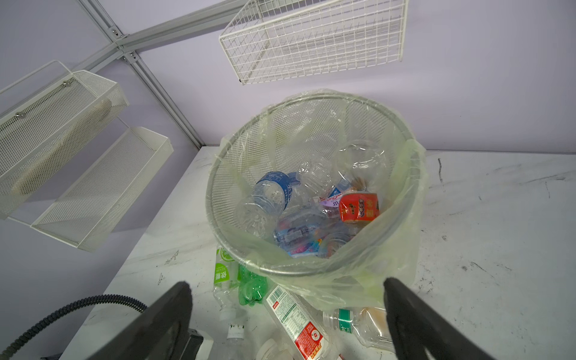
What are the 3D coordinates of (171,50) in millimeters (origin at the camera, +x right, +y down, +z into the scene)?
(-326, -333, 582)

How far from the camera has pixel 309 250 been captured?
32.2 cm

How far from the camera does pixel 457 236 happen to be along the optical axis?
15.81 inches

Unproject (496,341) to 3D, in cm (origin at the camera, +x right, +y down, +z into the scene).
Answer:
(32.2, 23.9, 30.7)

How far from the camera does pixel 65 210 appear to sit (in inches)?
20.27

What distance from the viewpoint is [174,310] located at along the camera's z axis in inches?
3.24

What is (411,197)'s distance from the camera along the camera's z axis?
0.187 m

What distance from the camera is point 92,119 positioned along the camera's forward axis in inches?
17.91

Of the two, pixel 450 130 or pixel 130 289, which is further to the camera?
pixel 130 289

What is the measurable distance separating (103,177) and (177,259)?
0.304 metres

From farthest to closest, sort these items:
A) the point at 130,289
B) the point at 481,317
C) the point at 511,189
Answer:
the point at 130,289
the point at 511,189
the point at 481,317

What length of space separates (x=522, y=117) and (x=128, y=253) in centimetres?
110.6

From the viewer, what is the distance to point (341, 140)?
34.9 cm

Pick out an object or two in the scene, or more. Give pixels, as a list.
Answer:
- mesh bin (211, 199)

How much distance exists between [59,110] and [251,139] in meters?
0.527

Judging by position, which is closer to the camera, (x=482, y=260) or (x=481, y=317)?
(x=481, y=317)

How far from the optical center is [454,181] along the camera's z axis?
46.4 centimetres

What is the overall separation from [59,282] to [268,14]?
2.654 feet
